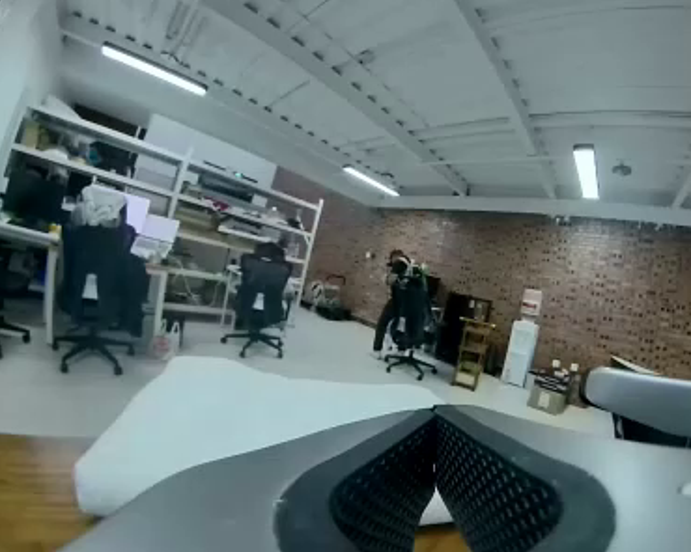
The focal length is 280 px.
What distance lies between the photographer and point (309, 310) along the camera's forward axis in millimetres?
5794

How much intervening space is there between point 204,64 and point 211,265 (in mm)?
2422

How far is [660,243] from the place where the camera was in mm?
2093

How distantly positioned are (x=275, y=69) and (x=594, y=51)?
288.6 cm

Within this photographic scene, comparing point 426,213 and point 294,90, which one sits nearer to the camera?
point 294,90

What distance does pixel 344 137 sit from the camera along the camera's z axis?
148.56 inches

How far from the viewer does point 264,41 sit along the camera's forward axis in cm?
193.7

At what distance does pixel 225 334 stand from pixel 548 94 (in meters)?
4.019

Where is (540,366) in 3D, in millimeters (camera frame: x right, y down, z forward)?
(2533, 1275, 3093)

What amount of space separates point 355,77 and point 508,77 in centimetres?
142.4

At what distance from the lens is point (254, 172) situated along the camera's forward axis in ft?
20.296

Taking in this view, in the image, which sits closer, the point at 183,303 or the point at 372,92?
the point at 372,92

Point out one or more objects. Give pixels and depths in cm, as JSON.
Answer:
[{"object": "pillow", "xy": [221, 407], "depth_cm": 46.5}]

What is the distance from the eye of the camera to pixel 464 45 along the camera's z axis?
1559mm

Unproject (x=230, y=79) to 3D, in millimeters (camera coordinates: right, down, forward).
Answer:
(-1465, -2256, 2940)

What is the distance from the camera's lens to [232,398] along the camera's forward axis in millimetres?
503

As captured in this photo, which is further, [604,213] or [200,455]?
[604,213]

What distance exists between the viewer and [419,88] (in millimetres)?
2258
